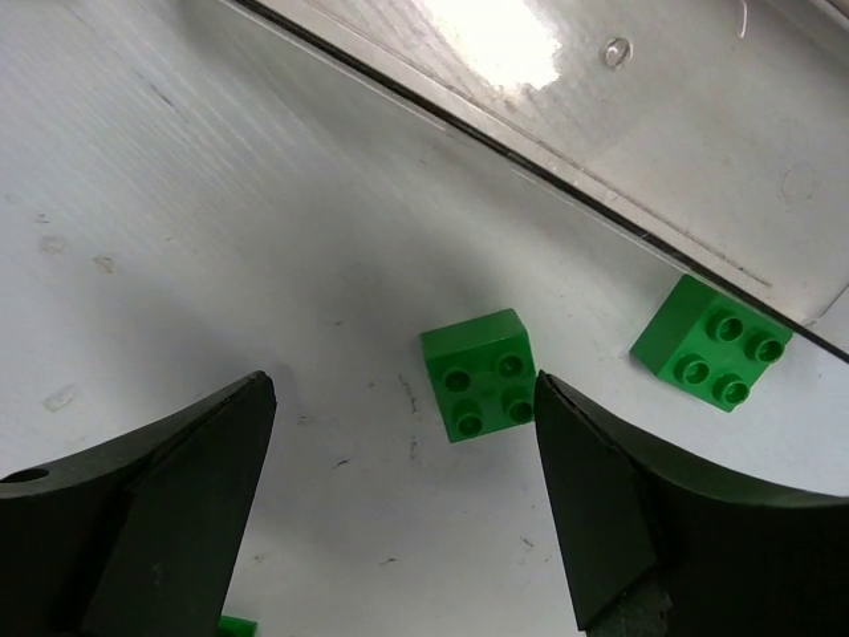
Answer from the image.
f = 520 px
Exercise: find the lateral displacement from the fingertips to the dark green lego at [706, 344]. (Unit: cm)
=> 9.2 cm right
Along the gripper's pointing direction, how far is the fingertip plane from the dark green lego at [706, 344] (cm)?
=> 1.4 cm
